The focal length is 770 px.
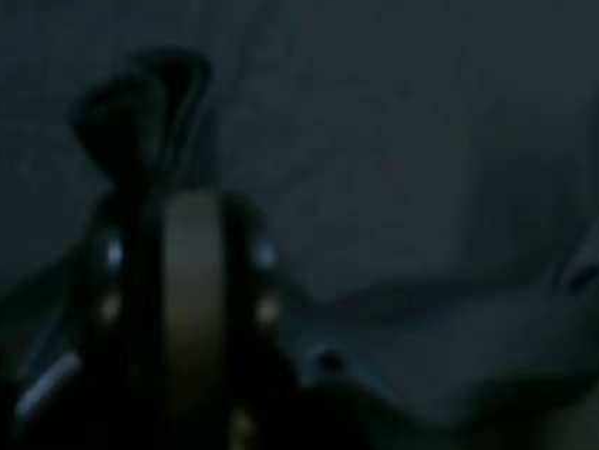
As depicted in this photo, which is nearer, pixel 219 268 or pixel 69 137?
pixel 219 268

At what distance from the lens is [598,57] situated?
0.46m

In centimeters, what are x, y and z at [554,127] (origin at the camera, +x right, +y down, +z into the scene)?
(12.6, -4.8, 42.5)

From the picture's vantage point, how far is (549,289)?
40.3 cm

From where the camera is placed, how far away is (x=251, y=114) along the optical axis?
274 mm

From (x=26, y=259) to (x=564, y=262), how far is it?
0.30 m

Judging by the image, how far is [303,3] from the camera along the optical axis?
29.9 centimetres

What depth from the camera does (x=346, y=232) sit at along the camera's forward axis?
1.001 ft

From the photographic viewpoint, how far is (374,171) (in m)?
0.32

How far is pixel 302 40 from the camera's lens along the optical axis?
29.7 centimetres

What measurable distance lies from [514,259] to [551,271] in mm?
35

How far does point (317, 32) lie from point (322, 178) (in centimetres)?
5.6

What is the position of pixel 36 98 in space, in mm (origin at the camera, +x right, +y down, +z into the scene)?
(-75, -36, 214)

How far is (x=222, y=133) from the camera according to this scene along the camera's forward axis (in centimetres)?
26.5

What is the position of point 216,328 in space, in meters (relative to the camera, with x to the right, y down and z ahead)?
(-0.011, 0.013, 0.097)

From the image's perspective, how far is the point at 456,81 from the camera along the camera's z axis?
367mm

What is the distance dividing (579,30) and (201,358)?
40.8cm

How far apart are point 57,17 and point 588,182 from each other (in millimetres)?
316

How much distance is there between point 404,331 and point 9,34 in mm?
187

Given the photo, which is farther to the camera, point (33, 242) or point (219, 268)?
point (33, 242)
